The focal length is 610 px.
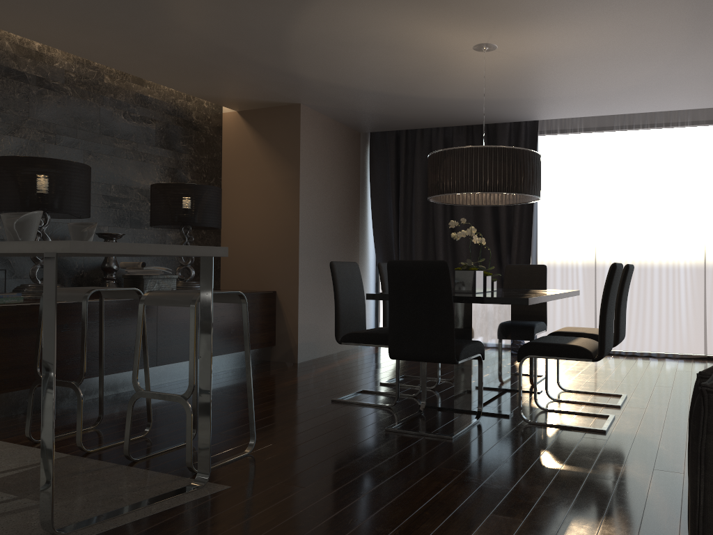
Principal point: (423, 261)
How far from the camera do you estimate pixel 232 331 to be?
5435 mm

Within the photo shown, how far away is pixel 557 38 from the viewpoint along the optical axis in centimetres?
419

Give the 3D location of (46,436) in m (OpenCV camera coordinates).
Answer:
(-1.27, 0.59, 2.06)

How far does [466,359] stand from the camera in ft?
11.5

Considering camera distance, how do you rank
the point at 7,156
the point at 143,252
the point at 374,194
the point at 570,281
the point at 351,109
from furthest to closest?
1. the point at 374,194
2. the point at 570,281
3. the point at 351,109
4. the point at 7,156
5. the point at 143,252

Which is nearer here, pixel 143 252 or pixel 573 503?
pixel 143 252

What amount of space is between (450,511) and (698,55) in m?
3.79

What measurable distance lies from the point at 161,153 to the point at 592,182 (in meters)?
4.39

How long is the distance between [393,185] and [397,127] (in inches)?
28.0

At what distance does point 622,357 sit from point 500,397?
2.63 metres

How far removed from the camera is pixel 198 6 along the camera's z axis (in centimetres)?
373

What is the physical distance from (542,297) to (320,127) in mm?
3500

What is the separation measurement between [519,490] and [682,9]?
2968 mm

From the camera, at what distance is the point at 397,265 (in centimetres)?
339

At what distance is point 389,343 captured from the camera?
3.47m

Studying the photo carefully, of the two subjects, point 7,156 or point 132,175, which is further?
point 132,175

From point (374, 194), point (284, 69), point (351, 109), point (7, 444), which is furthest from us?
point (374, 194)

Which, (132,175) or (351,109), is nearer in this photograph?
(132,175)

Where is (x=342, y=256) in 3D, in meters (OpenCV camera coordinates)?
(-0.89, -0.05, 6.75)

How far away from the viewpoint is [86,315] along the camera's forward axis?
9.89 ft

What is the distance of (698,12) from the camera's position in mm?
3751

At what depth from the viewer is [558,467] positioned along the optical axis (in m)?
2.85

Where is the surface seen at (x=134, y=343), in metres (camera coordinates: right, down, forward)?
(-2.12, 0.60, 4.49)
